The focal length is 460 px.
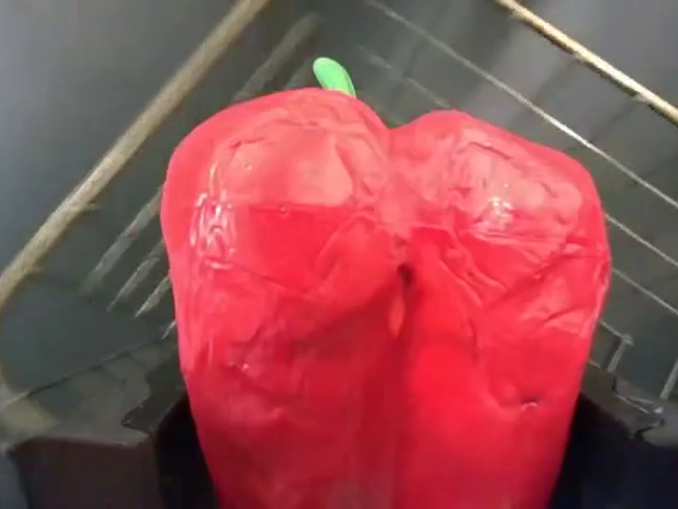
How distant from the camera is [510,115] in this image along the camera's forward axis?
1.033ft

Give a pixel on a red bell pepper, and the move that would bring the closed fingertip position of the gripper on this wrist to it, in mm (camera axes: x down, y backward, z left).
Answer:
(389, 296), offset (-14, 45, -1)

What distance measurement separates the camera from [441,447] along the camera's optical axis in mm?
66

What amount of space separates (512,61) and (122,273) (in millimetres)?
294

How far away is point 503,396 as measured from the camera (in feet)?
0.215

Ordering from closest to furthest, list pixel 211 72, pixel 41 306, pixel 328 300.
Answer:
pixel 328 300 → pixel 41 306 → pixel 211 72

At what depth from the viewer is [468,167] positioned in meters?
0.067

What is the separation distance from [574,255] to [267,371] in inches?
1.82

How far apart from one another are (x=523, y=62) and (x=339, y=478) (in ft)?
1.091

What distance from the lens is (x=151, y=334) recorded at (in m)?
0.260

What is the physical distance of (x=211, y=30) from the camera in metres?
0.301

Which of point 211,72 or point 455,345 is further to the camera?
point 211,72

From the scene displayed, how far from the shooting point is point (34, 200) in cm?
26.6

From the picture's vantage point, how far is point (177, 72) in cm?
29.2

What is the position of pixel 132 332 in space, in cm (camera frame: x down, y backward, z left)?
(4.5, -25.8, 11.9)

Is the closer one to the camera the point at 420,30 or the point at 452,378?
the point at 452,378

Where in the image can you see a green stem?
(332, 74)

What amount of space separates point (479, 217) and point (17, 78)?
0.327m

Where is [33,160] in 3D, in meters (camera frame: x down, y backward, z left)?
(-0.057, -0.271, 0.187)
